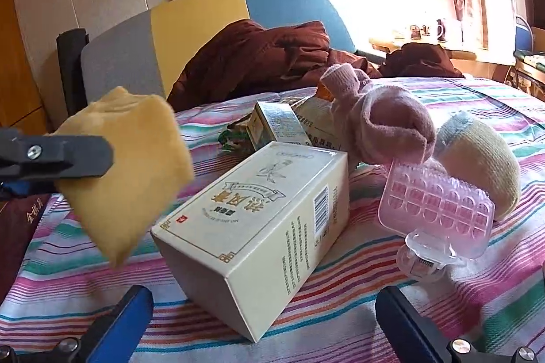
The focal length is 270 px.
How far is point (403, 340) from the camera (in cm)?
7.9
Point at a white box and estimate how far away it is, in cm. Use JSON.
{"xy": [241, 246], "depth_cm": 9.6}
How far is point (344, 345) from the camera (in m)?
0.103
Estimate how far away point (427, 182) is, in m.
0.122
